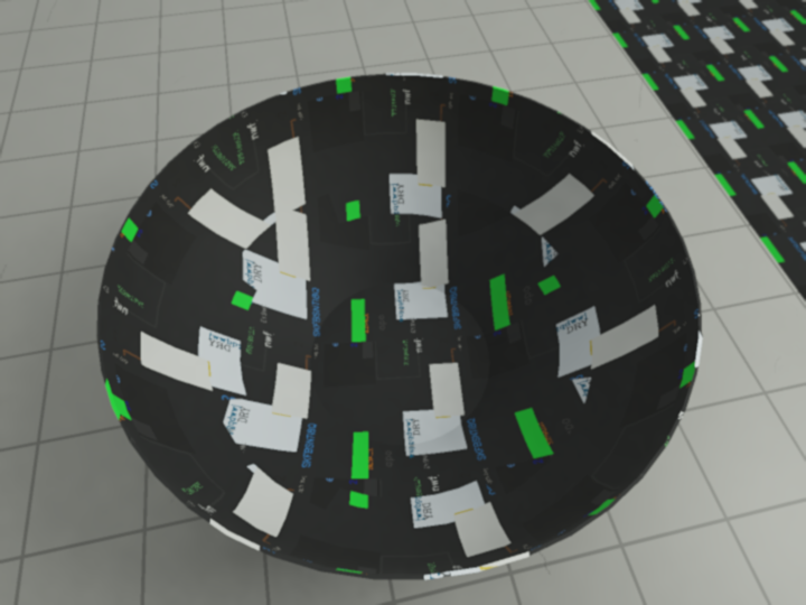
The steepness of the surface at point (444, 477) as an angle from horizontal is 42°.
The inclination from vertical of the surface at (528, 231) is 42°.
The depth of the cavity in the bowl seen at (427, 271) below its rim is 9.0 cm.
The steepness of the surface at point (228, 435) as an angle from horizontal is 52°.
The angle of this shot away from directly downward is 32°.
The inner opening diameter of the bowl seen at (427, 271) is 22.7 cm.
